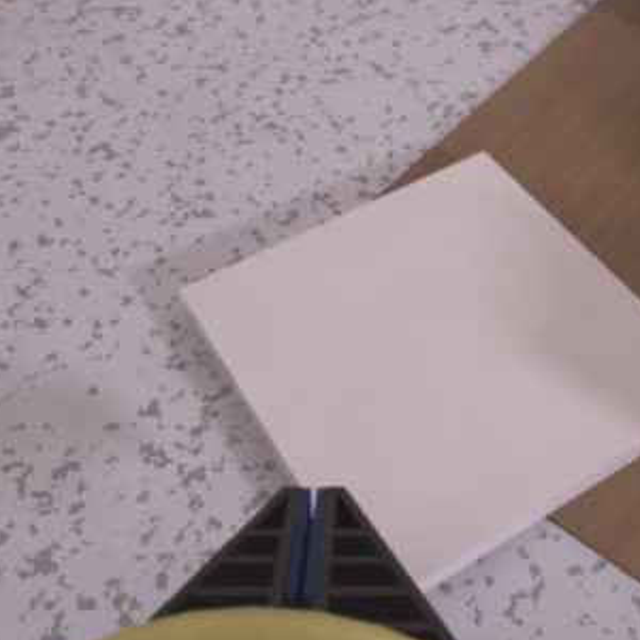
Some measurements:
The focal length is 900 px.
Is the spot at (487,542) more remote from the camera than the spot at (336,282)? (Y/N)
N
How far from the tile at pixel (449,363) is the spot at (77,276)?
9.2 cm
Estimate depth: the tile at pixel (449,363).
18.6 cm
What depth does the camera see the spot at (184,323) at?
20.7 cm
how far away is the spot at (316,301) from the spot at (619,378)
6.6 cm
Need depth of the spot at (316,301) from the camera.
19.8 cm
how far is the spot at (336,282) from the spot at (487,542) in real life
6.7 cm
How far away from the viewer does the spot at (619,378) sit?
18.1 cm
